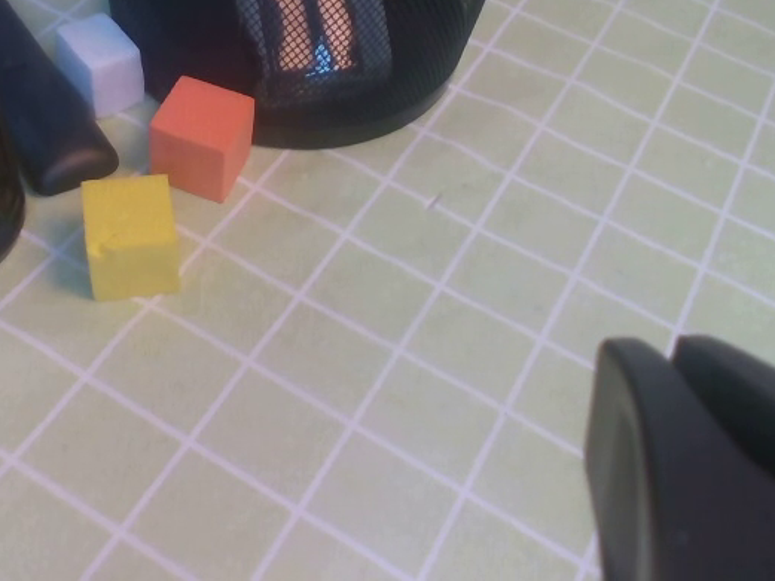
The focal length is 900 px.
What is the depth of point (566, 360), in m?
0.386
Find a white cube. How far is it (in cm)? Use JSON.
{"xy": [100, 60], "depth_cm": 41.5}
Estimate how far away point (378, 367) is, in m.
0.372
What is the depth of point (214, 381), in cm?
35.8
